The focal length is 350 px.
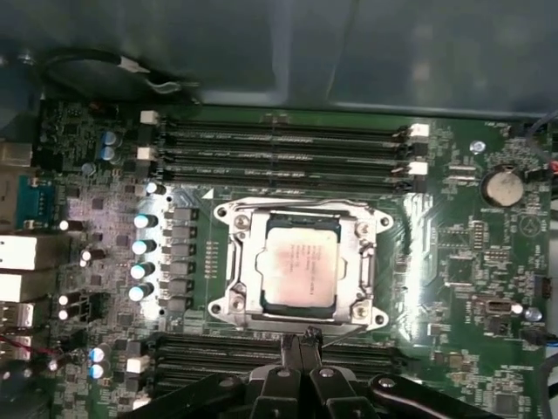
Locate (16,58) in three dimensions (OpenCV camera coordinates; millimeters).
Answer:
(-116, -69, 152)

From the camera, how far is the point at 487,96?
17.6 centimetres

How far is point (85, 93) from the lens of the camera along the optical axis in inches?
7.40

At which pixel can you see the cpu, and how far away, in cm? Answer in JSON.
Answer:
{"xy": [297, 273], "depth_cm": 19.4}

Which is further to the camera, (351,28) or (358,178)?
(358,178)

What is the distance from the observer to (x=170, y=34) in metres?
0.138

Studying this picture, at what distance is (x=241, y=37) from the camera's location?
137 millimetres

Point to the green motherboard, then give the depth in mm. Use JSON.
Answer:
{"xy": [462, 288], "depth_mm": 200}

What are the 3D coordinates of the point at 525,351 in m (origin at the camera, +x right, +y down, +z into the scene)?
(0.143, 0.079, 0.197)

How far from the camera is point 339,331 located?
0.198 meters

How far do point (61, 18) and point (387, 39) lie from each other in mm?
124

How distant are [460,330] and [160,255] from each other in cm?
18.1

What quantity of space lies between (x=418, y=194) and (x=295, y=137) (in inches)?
3.14

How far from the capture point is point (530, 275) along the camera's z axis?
19.9 centimetres

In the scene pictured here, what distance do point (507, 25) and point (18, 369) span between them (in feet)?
0.932

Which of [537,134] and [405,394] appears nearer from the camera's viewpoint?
[405,394]

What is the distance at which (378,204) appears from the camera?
0.202m

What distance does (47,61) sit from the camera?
149 mm
